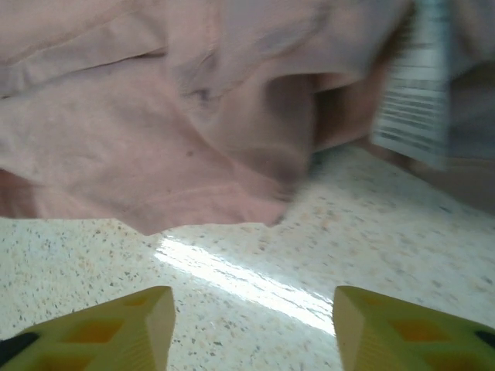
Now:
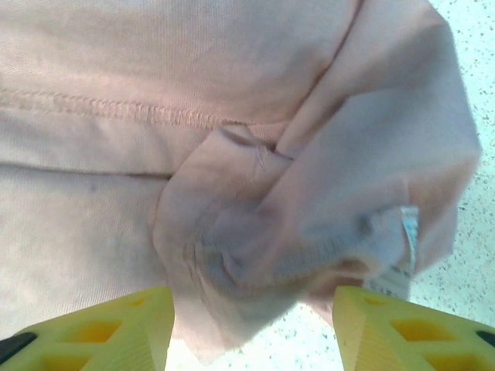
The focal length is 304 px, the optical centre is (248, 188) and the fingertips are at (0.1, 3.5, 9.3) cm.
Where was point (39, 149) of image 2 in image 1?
[81, 57]
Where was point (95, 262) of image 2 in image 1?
[132, 130]
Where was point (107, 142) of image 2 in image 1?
[116, 38]
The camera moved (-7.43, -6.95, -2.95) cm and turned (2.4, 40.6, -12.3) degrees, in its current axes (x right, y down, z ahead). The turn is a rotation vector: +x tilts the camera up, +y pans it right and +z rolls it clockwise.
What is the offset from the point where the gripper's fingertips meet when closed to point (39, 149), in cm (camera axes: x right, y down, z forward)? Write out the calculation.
Match in image 1: (81, 57)
Lens distortion: small
Without the rotation = (81, 57) rotated by (-2.4, -40.6, 12.3) degrees = (-405, -193)
Parallax in x = -405 - 39 = -444 px
Pixels from centre = -405 - 248 = -653 px
Depth = (focal length × move right - pixels from centre × move ahead) / parallax = (304 × (-7.43) - (-653) × (-2.95)) / (-444) = (-2258.72 - 1926.35) / (-444) = -4185.07 / (-444) = 9.4 cm
Right of the camera = (x - centre x) × depth / focal length = (39 - 248) × 9.4 / 304 = -6.5 cm
Down from the camera = (y - centre y) × depth / focal length = (149 - 188) × 9.4 / 304 = -1.2 cm
Offset = (right, down, depth) - fingertips = (-6.5, -1.2, 9.4) - (0.1, 3.5, 9.3) = (-6.6, -4.7, 0.1) cm
If I closed now, would that point be between the fingertips? no
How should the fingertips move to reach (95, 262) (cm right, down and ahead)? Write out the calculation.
Match in image 1: (132, 130)
Lens distortion: small
Without the rotation = (132, 130) rotated by (-2.4, -40.6, 12.3) degrees = (-261, 17)
Parallax in x = -261 - 95 = -356 px
Pixels from centre = -261 - 248 = -509 px
Depth = (focal length × move right - pixels from centre × move ahead) / parallax = (304 × (-7.43) - (-509) × (-2.95)) / (-356) = (-2258.72 - 1501.55) / (-356) = -3760.27 / (-356) = 10.6 cm
Right of the camera = (x - centre x) × depth / focal length = (95 - 248) × 10.6 / 304 = -5.3 cm
Down from the camera = (y - centre y) × depth / focal length = (262 - 188) × 10.6 / 304 = 2.6 cm
Offset = (right, down, depth) - fingertips = (-5.3, 2.6, 10.6) - (0.1, 3.5, 9.3) = (-5.4, -0.9, 1.3) cm
If I closed now, would that point be between the fingertips? no
